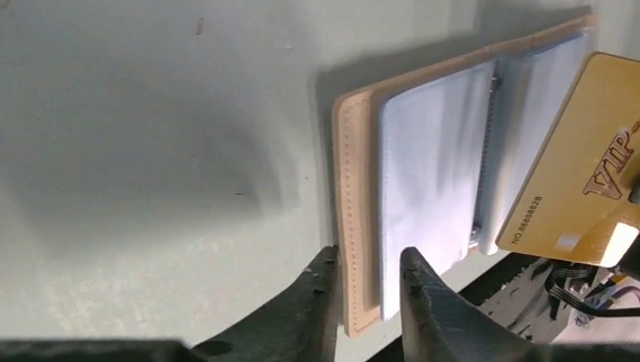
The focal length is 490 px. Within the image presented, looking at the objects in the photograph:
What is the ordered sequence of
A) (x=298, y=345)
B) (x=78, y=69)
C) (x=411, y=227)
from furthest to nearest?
(x=411, y=227) > (x=78, y=69) > (x=298, y=345)

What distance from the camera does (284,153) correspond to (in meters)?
0.145

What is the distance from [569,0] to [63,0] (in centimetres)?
19.7

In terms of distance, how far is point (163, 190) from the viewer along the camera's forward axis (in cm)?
12.7

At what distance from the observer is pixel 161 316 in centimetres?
14.1

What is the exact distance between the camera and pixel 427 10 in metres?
0.157

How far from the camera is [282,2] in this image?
126mm

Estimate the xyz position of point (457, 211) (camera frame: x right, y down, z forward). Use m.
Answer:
(0.059, 0.013, 0.203)

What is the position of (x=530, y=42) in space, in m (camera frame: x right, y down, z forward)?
(0.089, -0.059, 0.198)

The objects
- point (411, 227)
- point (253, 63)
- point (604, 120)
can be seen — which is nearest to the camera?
point (253, 63)

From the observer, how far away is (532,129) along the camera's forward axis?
0.680ft

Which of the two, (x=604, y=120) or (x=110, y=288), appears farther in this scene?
(x=604, y=120)

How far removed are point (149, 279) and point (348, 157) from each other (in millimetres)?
69

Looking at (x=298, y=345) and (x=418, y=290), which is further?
(x=418, y=290)

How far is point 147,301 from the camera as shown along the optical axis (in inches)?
5.39

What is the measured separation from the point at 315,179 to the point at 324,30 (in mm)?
46

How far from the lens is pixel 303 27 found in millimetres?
133

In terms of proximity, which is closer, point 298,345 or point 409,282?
point 298,345

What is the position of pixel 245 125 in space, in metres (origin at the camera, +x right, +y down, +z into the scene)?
(-0.019, -0.015, 0.134)

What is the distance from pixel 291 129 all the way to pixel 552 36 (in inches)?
5.38

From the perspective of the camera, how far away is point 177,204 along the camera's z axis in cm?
13.1

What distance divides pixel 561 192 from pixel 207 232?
0.126 meters

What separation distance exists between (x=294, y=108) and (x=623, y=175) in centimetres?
12.2
